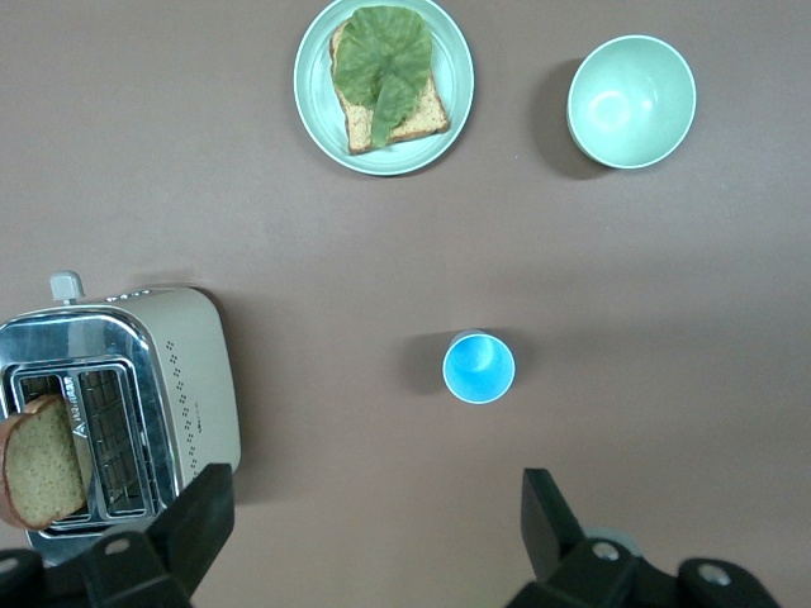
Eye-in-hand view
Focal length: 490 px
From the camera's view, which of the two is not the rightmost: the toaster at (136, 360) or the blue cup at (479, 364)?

The toaster.

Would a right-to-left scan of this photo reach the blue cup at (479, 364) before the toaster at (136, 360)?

Yes.

